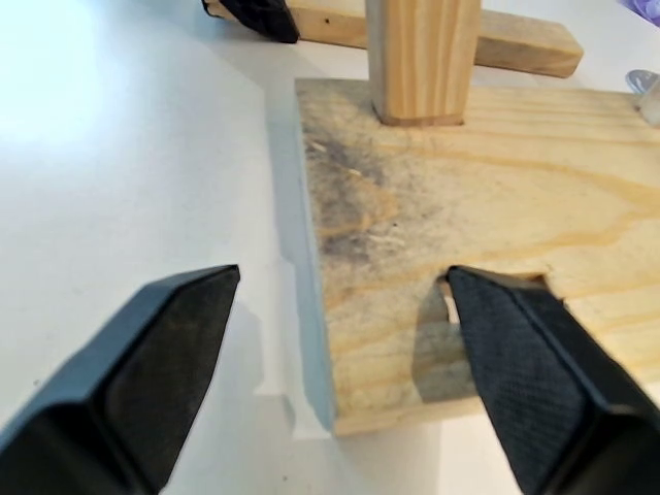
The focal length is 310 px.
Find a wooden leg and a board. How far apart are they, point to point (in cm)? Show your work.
Wooden leg: pixel (423, 40), depth ≈ 13.1 cm
Board: pixel (543, 186), depth ≈ 13.0 cm
Offset in the image plane ≈ 7.9 cm
Depth offset = 13.1 - 13.0 = 0.1 cm
Distance = sqrt(offset in the image plane^2 + depth offset^2) = sqrt(7.9^2 + 0.1^2) = 7.9 cm
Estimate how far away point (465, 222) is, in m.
0.114
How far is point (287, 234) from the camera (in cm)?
14.3
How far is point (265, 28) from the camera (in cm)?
21.8
